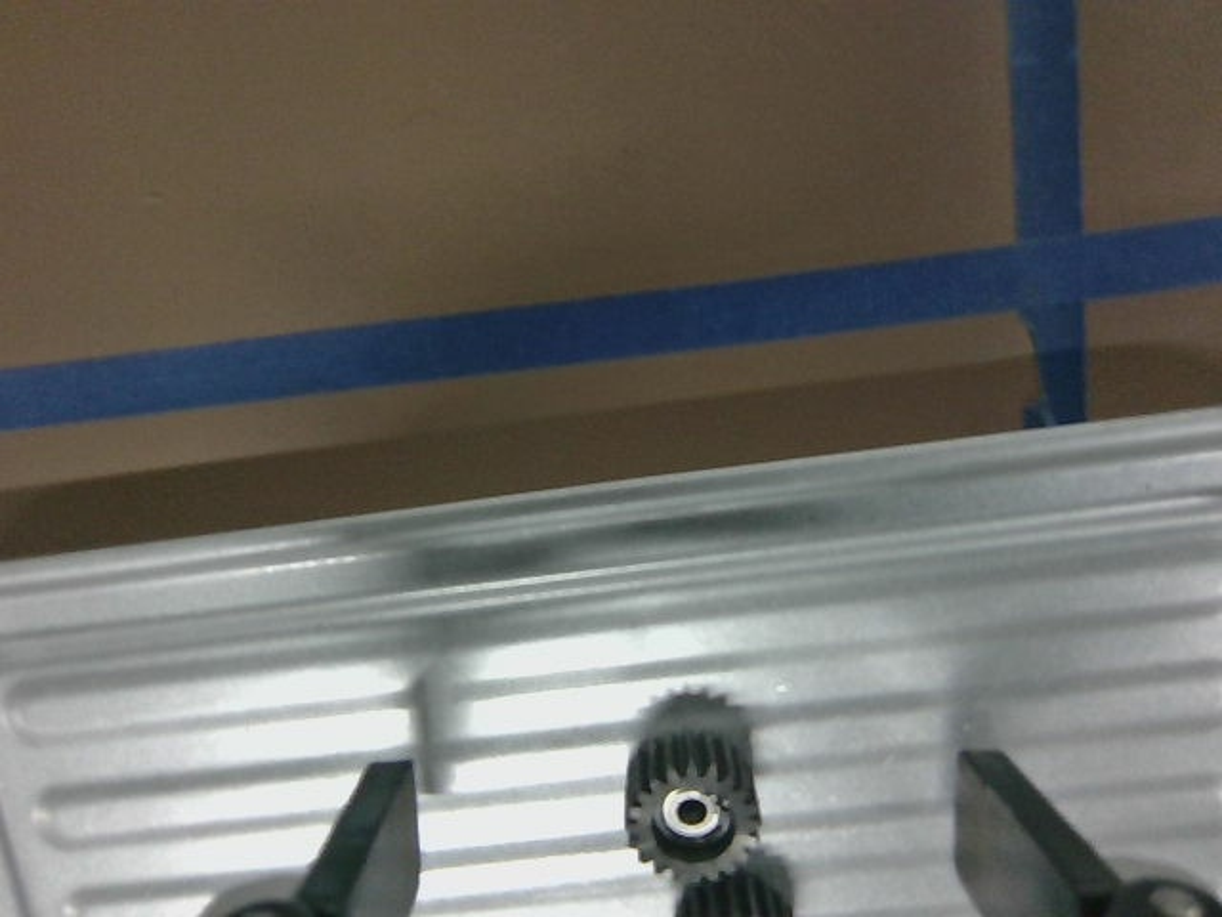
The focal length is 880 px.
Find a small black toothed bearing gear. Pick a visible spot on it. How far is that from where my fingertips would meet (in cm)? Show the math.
Where the fingertips would meet: at (682, 784), depth: about 16.0 cm
Small black toothed bearing gear: at (690, 807), depth: about 14.3 cm
Ahead = object depth - fingertip depth = 14.3 - 16.0 = -1.7 cm
Right of the fingertips: about 0.0 cm
Down from the fingertips: about -0.2 cm
Straight-line distance = sqrt(ahead^2 + right^2 + down^2) = sqrt((-1.7)^2 + 0.0^2 + (-0.2)^2) = 1.7 cm
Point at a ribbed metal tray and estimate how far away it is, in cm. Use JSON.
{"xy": [902, 606], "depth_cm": 14.3}
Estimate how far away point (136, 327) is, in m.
0.14
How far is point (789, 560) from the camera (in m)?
0.14
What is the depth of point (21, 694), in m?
0.15
